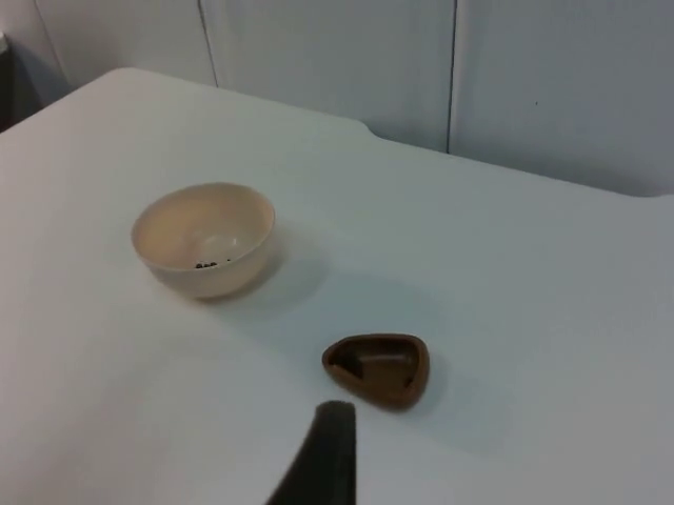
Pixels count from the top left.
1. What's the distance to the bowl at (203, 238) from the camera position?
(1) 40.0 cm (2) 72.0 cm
2
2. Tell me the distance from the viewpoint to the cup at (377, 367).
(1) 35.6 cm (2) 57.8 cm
2
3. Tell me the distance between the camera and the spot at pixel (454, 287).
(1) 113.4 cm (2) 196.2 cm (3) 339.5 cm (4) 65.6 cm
4
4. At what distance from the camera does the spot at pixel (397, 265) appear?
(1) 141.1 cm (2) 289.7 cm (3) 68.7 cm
3
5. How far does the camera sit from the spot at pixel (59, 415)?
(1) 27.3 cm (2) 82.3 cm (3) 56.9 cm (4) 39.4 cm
3
